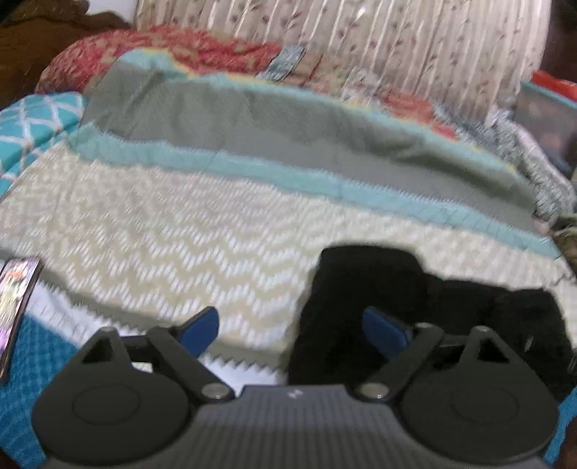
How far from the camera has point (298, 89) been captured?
579mm

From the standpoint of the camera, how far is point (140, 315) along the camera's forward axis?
190mm

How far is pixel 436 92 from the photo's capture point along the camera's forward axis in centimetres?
105.2

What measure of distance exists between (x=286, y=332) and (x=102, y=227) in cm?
24.9

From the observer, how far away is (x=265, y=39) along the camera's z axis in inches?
36.37

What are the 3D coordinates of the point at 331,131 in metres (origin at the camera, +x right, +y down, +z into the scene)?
(0.085, -0.249, 0.551)

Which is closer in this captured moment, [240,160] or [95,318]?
[95,318]

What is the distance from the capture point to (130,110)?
473 millimetres

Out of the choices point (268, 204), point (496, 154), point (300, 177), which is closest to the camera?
point (268, 204)

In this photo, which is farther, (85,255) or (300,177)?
(300,177)

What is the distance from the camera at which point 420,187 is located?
509 mm

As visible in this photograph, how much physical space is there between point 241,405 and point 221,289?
0.621 ft

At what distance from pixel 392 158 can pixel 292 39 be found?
83.2 cm

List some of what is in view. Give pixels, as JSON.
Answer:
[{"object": "phone", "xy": [15, 306]}]

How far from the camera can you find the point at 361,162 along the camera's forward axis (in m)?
0.54

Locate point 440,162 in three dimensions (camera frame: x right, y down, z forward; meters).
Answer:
(0.358, -0.196, 0.555)

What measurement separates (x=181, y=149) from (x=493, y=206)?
742mm

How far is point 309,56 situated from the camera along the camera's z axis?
0.80 meters
